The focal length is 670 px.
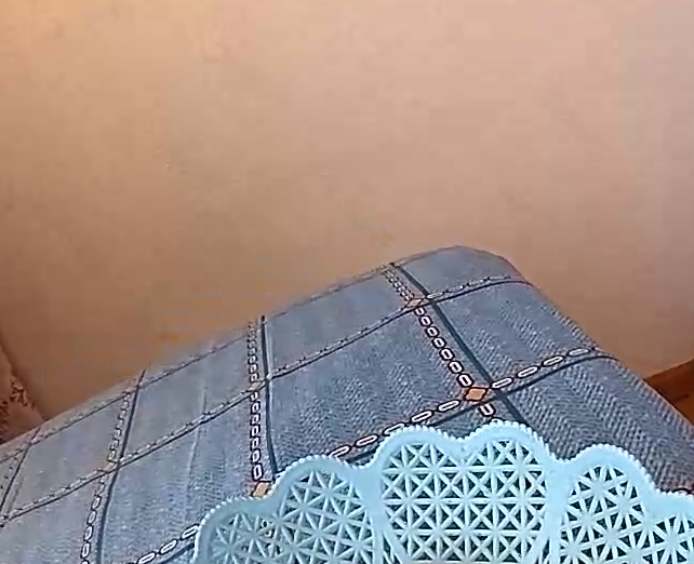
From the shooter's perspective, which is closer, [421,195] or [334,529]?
[334,529]

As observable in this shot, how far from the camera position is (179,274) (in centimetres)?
121.6

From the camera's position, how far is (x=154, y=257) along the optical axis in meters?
1.201

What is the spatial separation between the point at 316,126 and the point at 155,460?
82.3 cm

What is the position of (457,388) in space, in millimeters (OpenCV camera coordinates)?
(62, 59, 364)

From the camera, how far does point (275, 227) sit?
1.202 m

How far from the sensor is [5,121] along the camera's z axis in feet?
3.588

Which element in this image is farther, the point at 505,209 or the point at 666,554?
the point at 505,209

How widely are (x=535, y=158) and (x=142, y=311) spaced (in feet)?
2.572

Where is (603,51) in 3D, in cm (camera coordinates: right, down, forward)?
(45.2, -45.5, 113.6)

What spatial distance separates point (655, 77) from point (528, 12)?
0.924 ft

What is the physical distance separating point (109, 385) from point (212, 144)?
50.7 cm

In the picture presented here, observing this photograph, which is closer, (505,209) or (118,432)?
(118,432)

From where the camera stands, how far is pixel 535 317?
0.410 metres

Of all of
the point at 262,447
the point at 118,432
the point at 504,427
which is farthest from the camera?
the point at 118,432

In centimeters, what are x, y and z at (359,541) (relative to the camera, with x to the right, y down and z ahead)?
(0.3, 10.1, 24.7)

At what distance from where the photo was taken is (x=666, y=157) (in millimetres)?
1205

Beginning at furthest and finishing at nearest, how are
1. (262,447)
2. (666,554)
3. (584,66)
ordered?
(584,66), (262,447), (666,554)

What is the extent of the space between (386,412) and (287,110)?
2.862ft

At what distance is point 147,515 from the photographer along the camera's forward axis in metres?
0.378

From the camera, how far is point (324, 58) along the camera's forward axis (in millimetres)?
1121

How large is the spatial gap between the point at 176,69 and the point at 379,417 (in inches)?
36.41

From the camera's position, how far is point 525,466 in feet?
0.735
